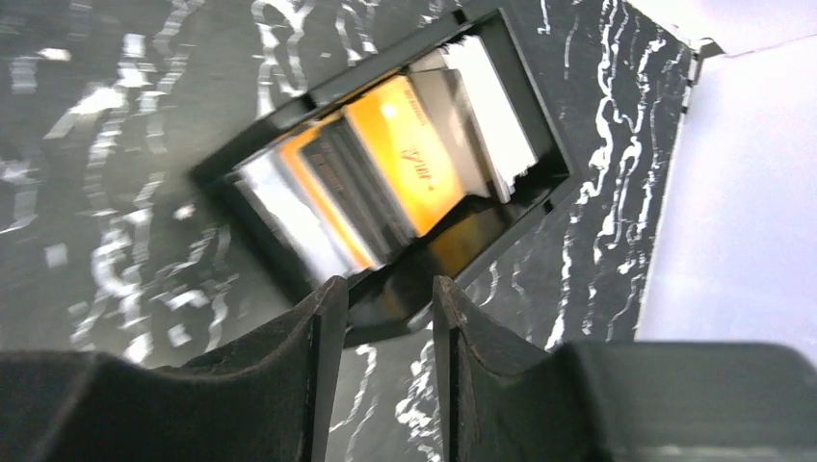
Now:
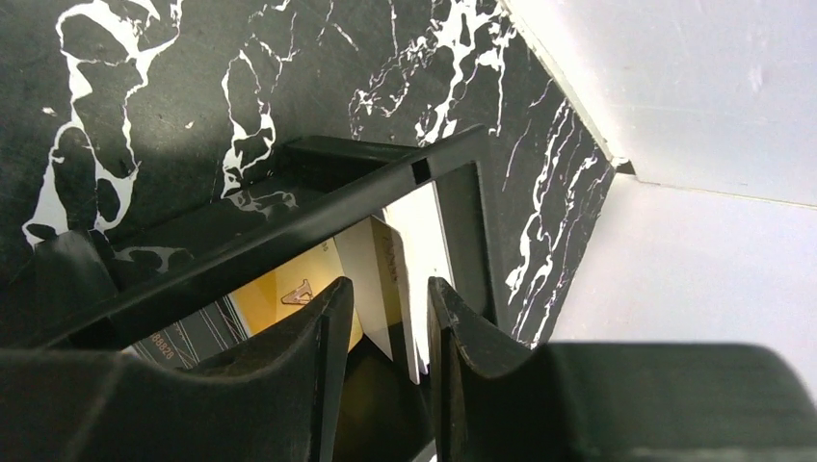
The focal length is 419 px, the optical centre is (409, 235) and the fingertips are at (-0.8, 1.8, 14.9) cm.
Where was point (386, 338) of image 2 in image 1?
[484, 189]
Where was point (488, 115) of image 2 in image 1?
[535, 17]
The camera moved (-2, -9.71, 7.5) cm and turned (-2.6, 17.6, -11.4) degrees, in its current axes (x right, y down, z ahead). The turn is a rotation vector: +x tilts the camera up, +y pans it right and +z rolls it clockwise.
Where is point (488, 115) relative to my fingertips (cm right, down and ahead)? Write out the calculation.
In image 1: (535, 17)
Lens distortion: small
With the camera's turn undone = (535, 17) rotated by (2.6, -17.6, 11.4) degrees = (445, 22)
Parallax in y = 22 − 115 = -93 px
Pixels from centre = 22 − 235 = -213 px
Depth = (focal length × move down − pixels from centre × move ahead) ÷ parallax = (419 × (-9.71) − (-213) × 7.5) ÷ (-93) = (-4068.49 − (-1597.5)) ÷ (-93) = -2470.99 ÷ (-93) = 26.6 cm
Right of the camera = (x − centre x) × depth ÷ focal length = (488 − 409) × 26.6 ÷ 419 = 5.0 cm
Down from the camera = (y − centre y) × depth ÷ focal length = (115 − 235) × 26.6 ÷ 419 = -7.6 cm
From the fingertips = (right, down, depth) − fingertips = (5.0, -7.6, 26.6) − (-0.8, 1.8, 14.9) = (5.8, -9.4, 11.7) cm
If I closed now, would that point be between the fingertips? no
